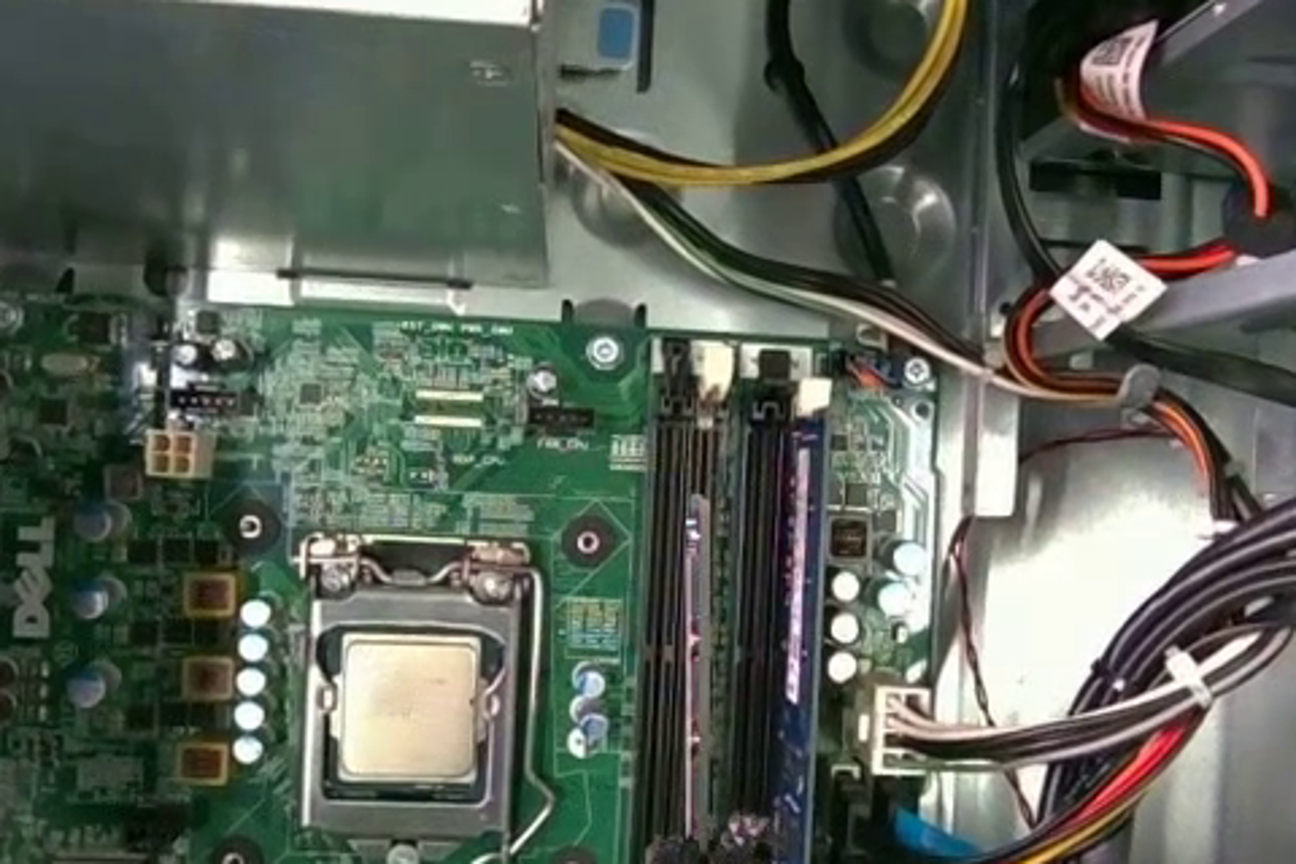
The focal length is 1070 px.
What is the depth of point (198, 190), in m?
0.174
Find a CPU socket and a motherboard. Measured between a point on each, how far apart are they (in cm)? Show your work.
CPU socket: at (422, 627), depth ≈ 23.7 cm
Motherboard: at (303, 652), depth ≈ 23.7 cm
Offset in the image plane ≈ 2.7 cm
Depth offset = 23.7 - 23.7 = 0.0 cm
Distance = √(offset in the image plane² + depth offset²) = √(2.7² + 0.0²) = 2.7 cm
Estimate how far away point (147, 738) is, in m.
0.236
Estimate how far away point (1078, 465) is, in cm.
27.0
